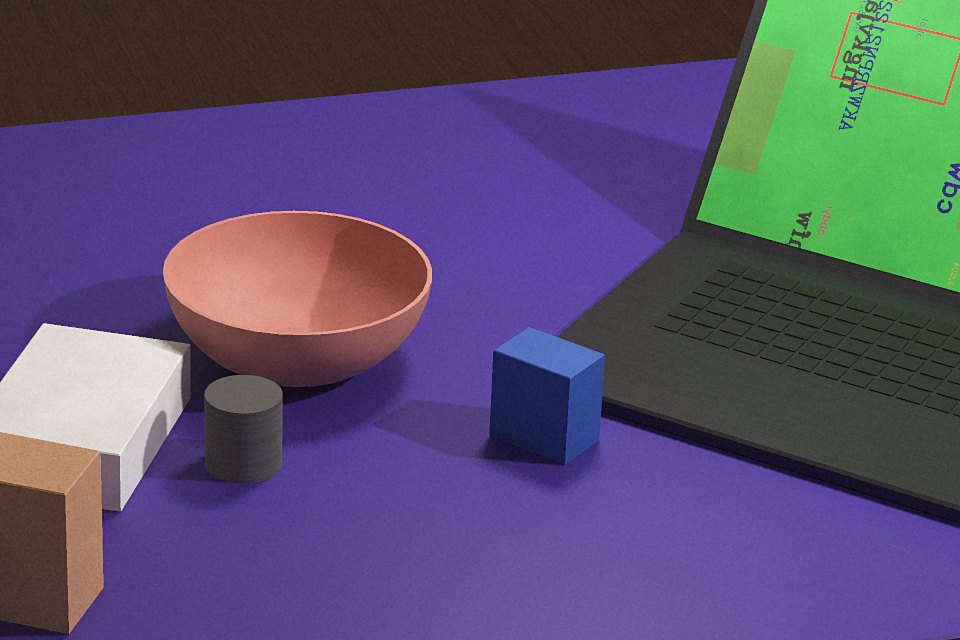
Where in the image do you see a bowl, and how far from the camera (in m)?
[297, 294], 2.064 m

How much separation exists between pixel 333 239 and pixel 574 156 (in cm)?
29.7

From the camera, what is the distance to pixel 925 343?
6.701 feet

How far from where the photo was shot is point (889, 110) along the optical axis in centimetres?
213.3

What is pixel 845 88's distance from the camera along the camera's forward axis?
2.148 metres

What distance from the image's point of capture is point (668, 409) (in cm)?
195.5

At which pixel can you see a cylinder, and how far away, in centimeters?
(243, 428), 186.3 centimeters

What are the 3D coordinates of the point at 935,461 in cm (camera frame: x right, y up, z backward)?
(27.7, -8.6, -191.2)

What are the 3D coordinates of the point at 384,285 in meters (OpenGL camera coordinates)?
(-0.062, 0.022, -2.047)

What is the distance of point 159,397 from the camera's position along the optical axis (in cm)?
189.5

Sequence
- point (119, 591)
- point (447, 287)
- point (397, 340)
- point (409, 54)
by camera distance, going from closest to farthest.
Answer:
point (119, 591), point (397, 340), point (447, 287), point (409, 54)

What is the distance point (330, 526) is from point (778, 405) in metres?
0.308

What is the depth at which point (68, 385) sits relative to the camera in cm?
189.7

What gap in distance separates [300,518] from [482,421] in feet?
0.530

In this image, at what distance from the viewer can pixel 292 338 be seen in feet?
6.289

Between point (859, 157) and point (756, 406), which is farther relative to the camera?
point (859, 157)

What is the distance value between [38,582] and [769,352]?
538 mm

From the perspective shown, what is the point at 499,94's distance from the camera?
2.395 m

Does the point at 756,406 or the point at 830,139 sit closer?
the point at 756,406
